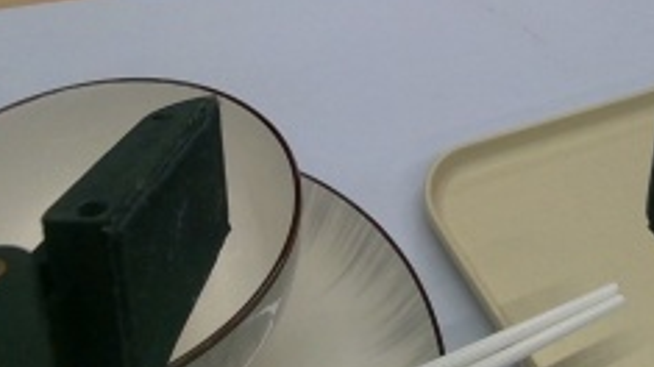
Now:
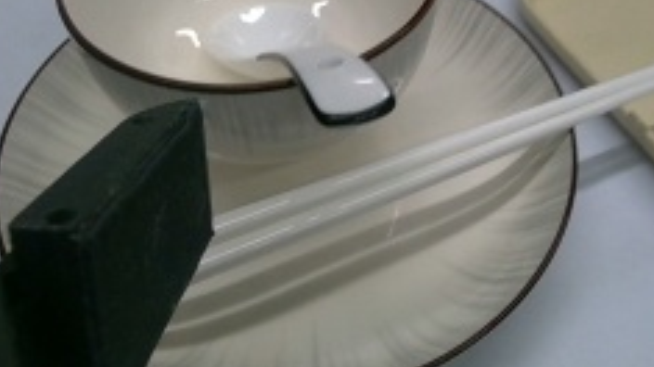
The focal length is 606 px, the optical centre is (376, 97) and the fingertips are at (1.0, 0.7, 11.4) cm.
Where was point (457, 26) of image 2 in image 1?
[346, 244]
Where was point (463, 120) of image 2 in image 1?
[345, 361]
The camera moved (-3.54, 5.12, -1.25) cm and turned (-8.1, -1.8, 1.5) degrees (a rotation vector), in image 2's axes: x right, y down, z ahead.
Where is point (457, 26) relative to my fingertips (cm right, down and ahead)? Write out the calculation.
Same point in image 1: (346, 244)
Lens distortion: small
Without the rotation = (346, 244) rotated by (8.1, 1.8, -1.5) degrees = (368, 156)
Disparity in y = 156 - 26 = 130 px
Pixels from centre = 156 - 97 = 59 px
Depth = (focal length × move down - pixels from centre × move ahead) / disparity = (606 × 5.12 - 59 × (-1.25)) / 130 = (3102.72 - (-73.75)) / 130 = 3176.47 / 130 = 24.4 cm
Right of the camera = (x - centre x) × depth / focal length = (457 - 376) × 24.4 / 606 = 3.3 cm
Down from the camera = (y - centre y) × depth / focal length = (26 - 97) × 24.4 / 606 = -2.9 cm
Offset = (right, down, depth) - fingertips = (3.3, -2.9, 24.4) - (1.0, 0.7, 11.4) = (2.3, -3.6, 13.0) cm
Is that point where the fingertips would close? no
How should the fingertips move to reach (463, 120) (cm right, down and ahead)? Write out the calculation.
Same point in image 1: (345, 361)
Lens distortion: small
Without the rotation = (345, 361) rotated by (8.1, 1.8, -1.5) degrees = (371, 265)
Disparity in y = 265 - 120 = 145 px
Pixels from centre = 265 - 97 = 168 px
Depth = (focal length × move down - pixels from centre × move ahead) / disparity = (606 × 5.12 - 168 × (-1.25)) / 145 = (3102.72 - (-210)) / 145 = 3312.72 / 145 = 22.8 cm
Right of the camera = (x - centre x) × depth / focal length = (463 - 376) × 22.8 / 606 = 3.3 cm
Down from the camera = (y - centre y) × depth / focal length = (120 - 97) × 22.8 / 606 = 0.9 cm
Offset = (right, down, depth) - fingertips = (3.3, 0.9, 22.8) - (1.0, 0.7, 11.4) = (2.3, 0.2, 11.4) cm
Is that point where the fingertips would close? no
